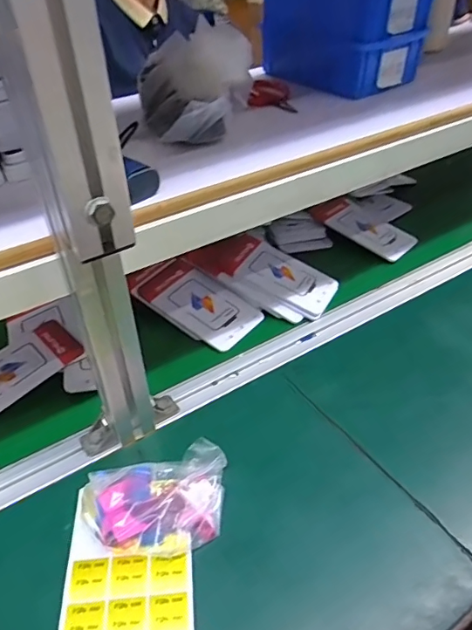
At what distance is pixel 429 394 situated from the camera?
1.783 ft

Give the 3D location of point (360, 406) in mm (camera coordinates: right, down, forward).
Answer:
(136, 100, 537)

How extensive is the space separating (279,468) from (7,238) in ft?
1.309

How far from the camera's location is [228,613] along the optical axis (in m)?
0.373

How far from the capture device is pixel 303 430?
510 millimetres

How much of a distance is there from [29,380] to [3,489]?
0.130 metres

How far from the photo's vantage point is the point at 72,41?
24.7 centimetres

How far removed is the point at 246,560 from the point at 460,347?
14.76 inches

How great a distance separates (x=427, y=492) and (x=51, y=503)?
0.351 meters

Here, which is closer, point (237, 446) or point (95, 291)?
point (95, 291)

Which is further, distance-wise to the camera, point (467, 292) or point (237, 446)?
point (467, 292)

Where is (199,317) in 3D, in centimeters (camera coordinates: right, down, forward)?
(-4.8, 0.4, 63.8)

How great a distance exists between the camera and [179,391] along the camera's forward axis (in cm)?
57.2

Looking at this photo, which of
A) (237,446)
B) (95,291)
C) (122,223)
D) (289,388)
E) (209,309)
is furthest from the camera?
(209,309)

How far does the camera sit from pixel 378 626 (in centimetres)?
36.9

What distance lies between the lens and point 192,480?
44.6cm

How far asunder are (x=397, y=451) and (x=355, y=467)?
0.150 feet

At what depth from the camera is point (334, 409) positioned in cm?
53.4

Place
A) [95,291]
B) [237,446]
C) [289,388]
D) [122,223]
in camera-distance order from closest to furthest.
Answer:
[122,223], [95,291], [237,446], [289,388]

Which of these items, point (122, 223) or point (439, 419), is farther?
point (439, 419)

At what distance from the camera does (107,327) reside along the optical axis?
0.402 m

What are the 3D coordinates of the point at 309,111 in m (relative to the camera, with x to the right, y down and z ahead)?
(0.103, -0.288, 0.712)

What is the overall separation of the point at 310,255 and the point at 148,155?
14.55 inches
